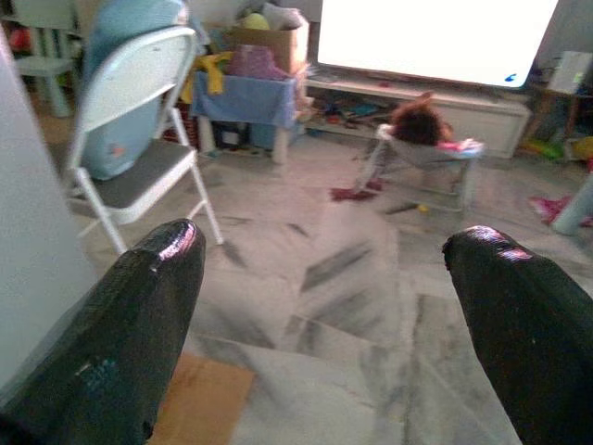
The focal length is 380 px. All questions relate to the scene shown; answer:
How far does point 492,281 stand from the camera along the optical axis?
80 millimetres

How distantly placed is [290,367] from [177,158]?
0.635 metres

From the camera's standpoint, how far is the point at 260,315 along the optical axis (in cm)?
108.4

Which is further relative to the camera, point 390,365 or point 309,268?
point 309,268

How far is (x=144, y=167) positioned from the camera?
0.992 m

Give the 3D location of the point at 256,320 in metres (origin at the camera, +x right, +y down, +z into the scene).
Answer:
(-0.114, 0.289, 1.071)

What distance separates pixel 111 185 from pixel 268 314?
0.542m

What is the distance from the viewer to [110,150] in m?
0.868

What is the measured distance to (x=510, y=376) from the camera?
0.246 feet

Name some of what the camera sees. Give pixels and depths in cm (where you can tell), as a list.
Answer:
- small seat (426,156)
- white folding chair (140,139): 97.2 cm
- bright white screen (435,38)

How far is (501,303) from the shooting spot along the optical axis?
7.7 centimetres

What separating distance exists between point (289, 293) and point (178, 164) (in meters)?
0.502

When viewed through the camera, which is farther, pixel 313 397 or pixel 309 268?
pixel 309 268

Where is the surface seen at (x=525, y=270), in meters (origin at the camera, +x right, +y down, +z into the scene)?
(0.045, 0.010, 0.073)

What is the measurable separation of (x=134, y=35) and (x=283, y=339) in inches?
31.62

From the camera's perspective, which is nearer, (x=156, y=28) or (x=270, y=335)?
(x=156, y=28)

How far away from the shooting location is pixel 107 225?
32.94 inches

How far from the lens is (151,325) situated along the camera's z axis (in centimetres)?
6.7
